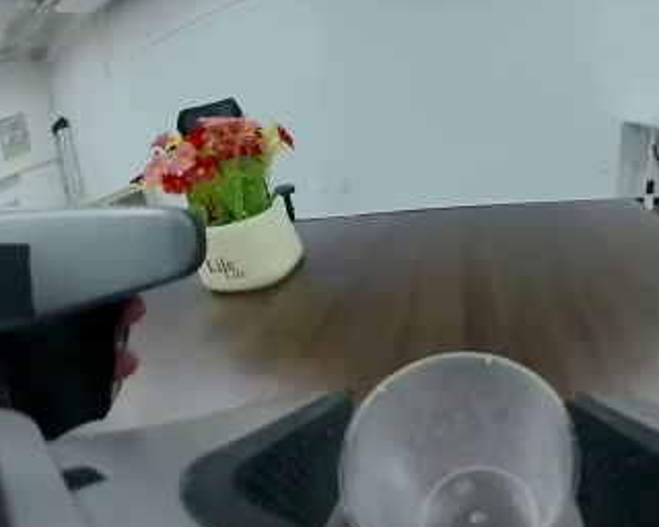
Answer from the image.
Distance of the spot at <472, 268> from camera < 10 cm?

no

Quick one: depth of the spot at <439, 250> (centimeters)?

34.0 cm

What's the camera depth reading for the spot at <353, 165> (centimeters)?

259.8 cm

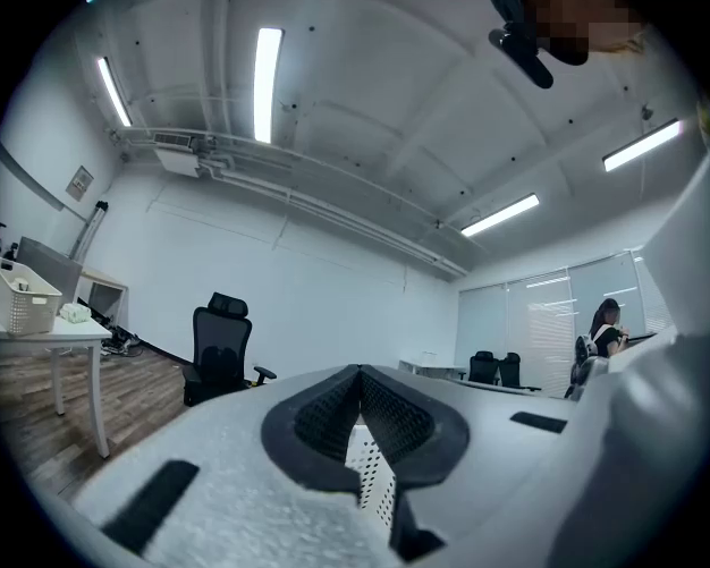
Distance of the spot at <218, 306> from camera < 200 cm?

yes

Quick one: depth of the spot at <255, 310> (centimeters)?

223.4 cm

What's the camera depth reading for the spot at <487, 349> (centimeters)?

248.6 cm

